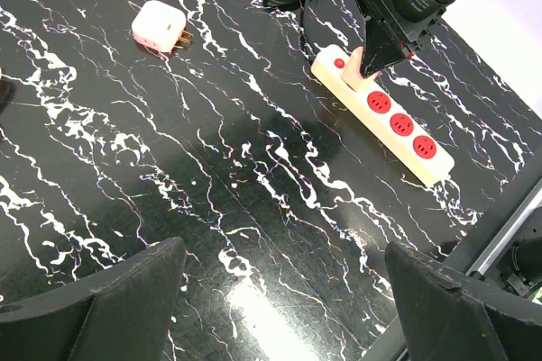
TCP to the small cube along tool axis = 401 millimeters
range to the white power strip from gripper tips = 396 millimeters
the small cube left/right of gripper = left
